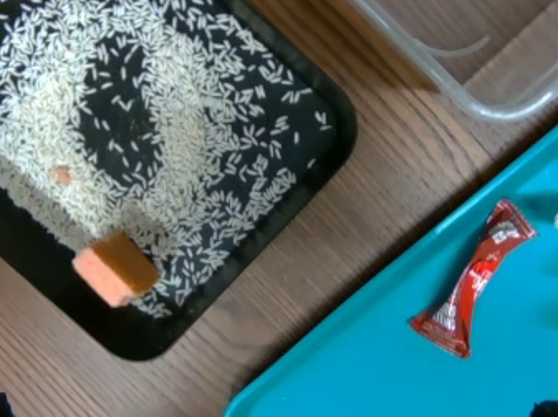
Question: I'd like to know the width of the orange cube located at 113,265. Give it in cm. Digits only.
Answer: 3.8

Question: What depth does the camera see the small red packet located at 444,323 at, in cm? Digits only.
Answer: 28.8

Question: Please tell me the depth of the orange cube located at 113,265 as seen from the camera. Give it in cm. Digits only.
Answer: 28.8

